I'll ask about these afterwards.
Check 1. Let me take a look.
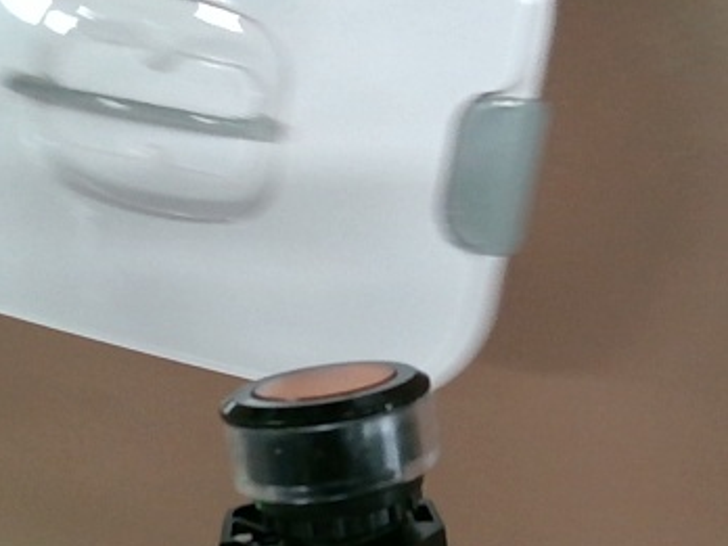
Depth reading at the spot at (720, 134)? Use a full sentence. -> The depth of the spot at (720, 134) is 0.448 m.
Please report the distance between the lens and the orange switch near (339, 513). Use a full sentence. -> From where the picture was taken, the orange switch near (339, 513) is about 0.122 m away.
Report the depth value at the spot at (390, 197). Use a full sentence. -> The spot at (390, 197) appears at a camera distance of 0.349 m.
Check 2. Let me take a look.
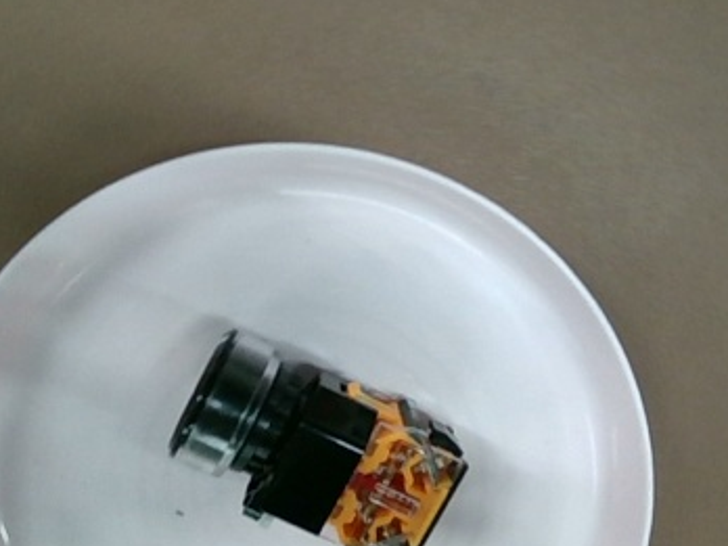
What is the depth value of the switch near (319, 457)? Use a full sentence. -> In camera coordinates, the switch near (319, 457) has a depth of 0.190 m.
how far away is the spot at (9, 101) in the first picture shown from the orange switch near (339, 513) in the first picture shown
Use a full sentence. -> Measured point to point, the orange switch near (339, 513) in the first picture shown and the spot at (9, 101) in the first picture shown are 0.331 m apart.
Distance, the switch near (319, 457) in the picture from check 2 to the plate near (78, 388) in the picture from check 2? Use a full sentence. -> From the switch near (319, 457) in the picture from check 2 to the plate near (78, 388) in the picture from check 2 it is 0.070 m.
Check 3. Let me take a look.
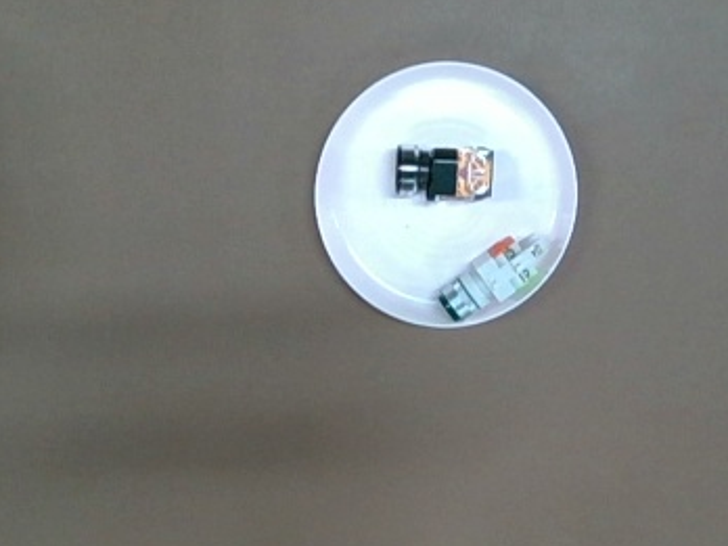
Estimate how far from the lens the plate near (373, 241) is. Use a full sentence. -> The plate near (373, 241) sits 0.589 m from the camera.
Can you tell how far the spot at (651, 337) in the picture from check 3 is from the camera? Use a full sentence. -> The z-distance from the camera to the spot at (651, 337) in the picture from check 3 is 0.589 m.
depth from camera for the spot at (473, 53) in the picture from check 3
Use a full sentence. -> The picture puts the spot at (473, 53) in the picture from check 3 at a depth of 0.570 m.
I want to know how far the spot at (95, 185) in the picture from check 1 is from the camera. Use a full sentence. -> The spot at (95, 185) in the picture from check 1 lies at roughly 0.389 m from the camera.
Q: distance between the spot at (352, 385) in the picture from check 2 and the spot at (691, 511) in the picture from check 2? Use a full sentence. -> The 3D distance between the spot at (352, 385) in the picture from check 2 and the spot at (691, 511) in the picture from check 2 comes to 0.105 m.
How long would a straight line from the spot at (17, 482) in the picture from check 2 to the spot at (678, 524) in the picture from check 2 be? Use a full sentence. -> The vector from the spot at (17, 482) in the picture from check 2 to the spot at (678, 524) in the picture from check 2 has a length of 0.182 m.
